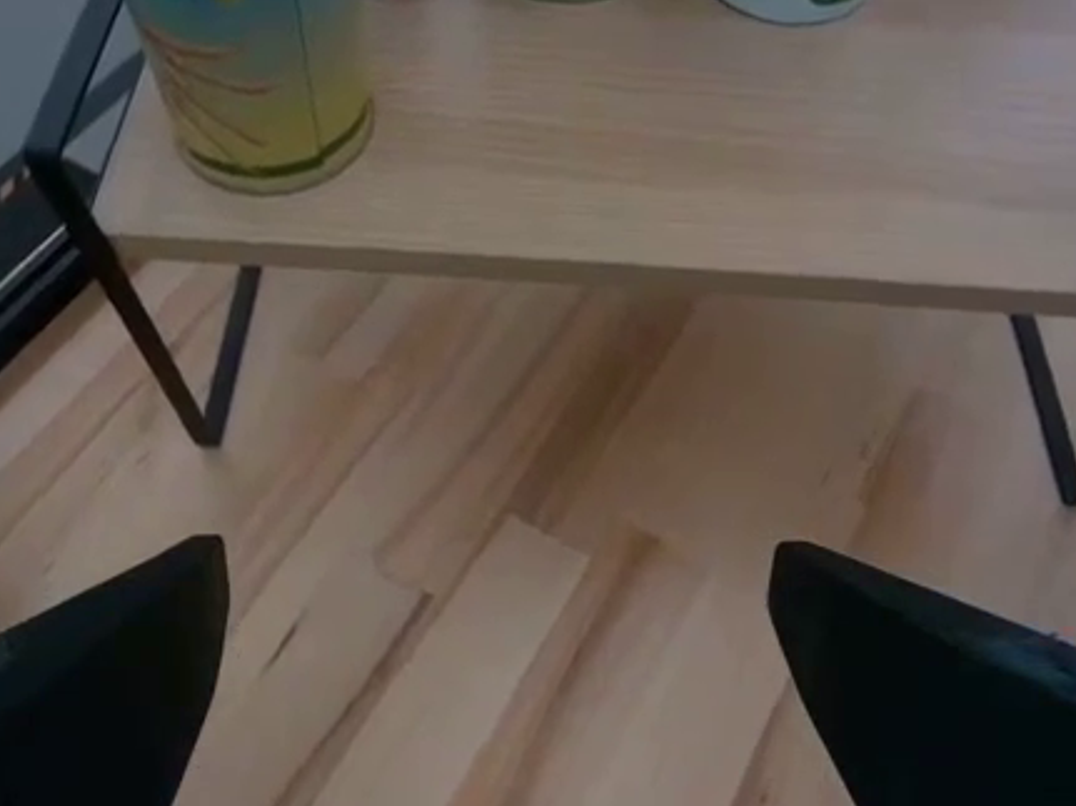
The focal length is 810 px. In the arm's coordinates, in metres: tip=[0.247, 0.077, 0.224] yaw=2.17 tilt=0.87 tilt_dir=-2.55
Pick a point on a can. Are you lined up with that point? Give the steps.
Can: at (253, 48)
Going straight down, the gripper lands at: (472, 796)
Error right in the image: about -0.060 m
Error up in the image: about 0.158 m
Image right, in the arm's axes = (cos(yaw), sin(yaw)) = (cos(2.17), sin(2.17)) = (-0.564, 0.826)
Image up, in the arm's axes = (-sin(yaw), cos(yaw)) = (-0.826, -0.564)
Move = error right * image right + error up * image up = -0.060 * (-0.564, 0.826) + 0.158 * (-0.826, -0.564) = (-0.097, -0.139) m
New position = tip + move = (0.247, 0.077) + (-0.097, -0.139) = (0.150, -0.062) m
Length of the move = sqrt((-0.097)^2 + (-0.139)^2) = 0.169 m
Lined up (within 0.02 m)? 0.169 >= 0.02, so no
